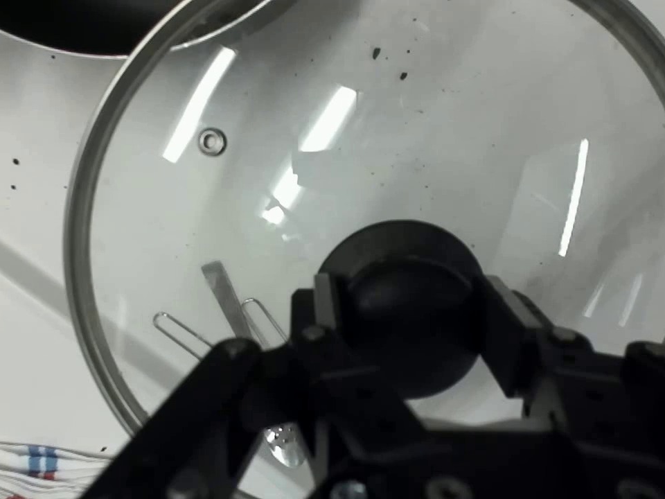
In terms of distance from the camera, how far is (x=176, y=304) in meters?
0.385

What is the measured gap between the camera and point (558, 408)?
0.099 metres

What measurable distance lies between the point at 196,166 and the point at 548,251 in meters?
0.251

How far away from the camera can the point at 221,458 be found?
9.6 centimetres

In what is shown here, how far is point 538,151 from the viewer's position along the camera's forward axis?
13.30 inches

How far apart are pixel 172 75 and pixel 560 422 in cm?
31.4

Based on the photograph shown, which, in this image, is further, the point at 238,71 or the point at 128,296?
the point at 128,296

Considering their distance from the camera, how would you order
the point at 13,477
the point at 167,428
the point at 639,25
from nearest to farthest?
the point at 167,428 → the point at 639,25 → the point at 13,477

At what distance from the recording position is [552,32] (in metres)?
0.315

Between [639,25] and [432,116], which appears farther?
[432,116]

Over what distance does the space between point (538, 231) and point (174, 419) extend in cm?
31.5

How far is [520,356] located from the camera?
13.6 centimetres

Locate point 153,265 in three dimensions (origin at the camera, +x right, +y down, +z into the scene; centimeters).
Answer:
(-13.4, 1.2, 37.5)

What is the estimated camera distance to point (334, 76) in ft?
1.077

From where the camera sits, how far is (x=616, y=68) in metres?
0.319

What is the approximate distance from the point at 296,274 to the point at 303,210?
0.161 feet

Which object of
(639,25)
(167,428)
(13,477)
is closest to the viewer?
(167,428)

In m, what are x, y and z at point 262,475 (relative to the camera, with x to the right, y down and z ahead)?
(-0.061, 0.196, 0.438)

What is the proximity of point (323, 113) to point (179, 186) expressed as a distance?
0.372 feet

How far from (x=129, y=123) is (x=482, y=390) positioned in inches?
12.92

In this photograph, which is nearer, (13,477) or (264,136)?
(264,136)

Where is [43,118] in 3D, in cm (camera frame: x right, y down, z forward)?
(-19.9, -9.0, 34.1)

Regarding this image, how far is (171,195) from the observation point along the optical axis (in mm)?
358
